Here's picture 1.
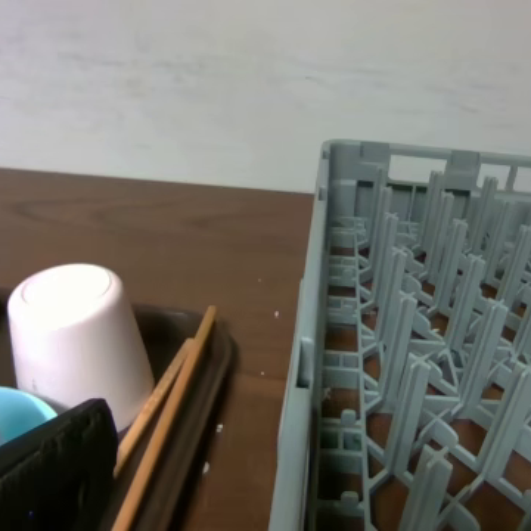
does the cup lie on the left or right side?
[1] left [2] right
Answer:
1
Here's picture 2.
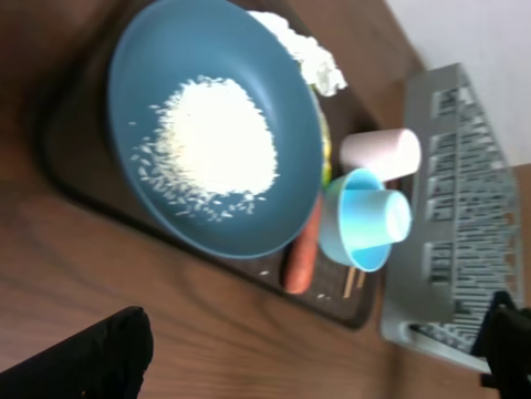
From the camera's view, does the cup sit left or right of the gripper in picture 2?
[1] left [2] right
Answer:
2
